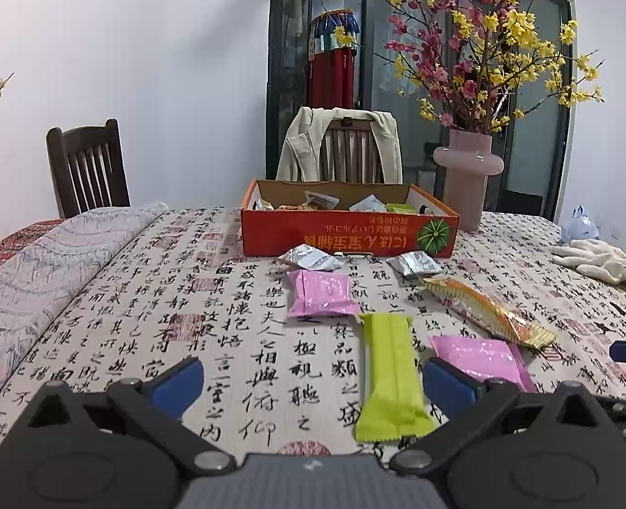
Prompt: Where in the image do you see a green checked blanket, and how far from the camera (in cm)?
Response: No green checked blanket in this image.

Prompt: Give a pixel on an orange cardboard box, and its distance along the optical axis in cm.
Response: [348, 242], 48 cm

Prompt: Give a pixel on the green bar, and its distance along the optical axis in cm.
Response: [392, 375], 24 cm

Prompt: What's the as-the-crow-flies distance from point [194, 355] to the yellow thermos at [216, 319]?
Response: Yellow thermos not visible.

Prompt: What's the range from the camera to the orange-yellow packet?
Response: 32 cm.

